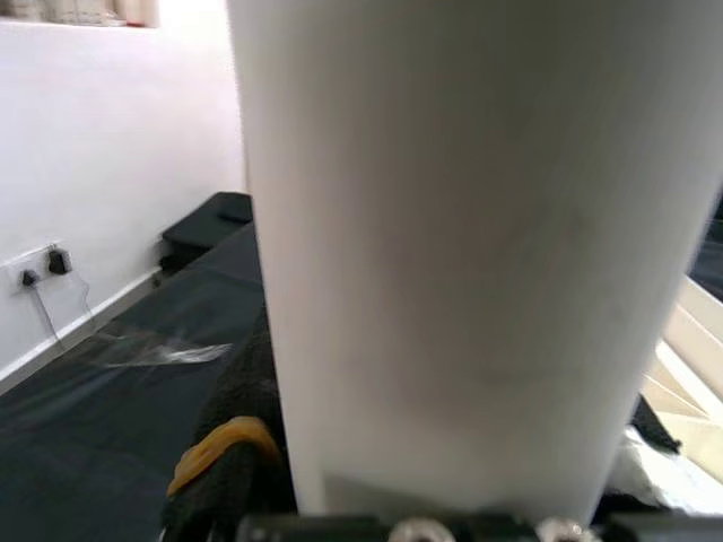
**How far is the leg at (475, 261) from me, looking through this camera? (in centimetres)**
5.0 centimetres, roughly.

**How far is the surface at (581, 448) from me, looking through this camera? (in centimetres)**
Close to 6.5 centimetres.

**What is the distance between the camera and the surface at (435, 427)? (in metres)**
Roughly 0.061 metres.

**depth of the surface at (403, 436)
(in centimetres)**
Its depth is about 6.2 centimetres.

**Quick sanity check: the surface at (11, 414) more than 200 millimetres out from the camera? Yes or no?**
yes

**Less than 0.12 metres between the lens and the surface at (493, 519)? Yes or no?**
yes

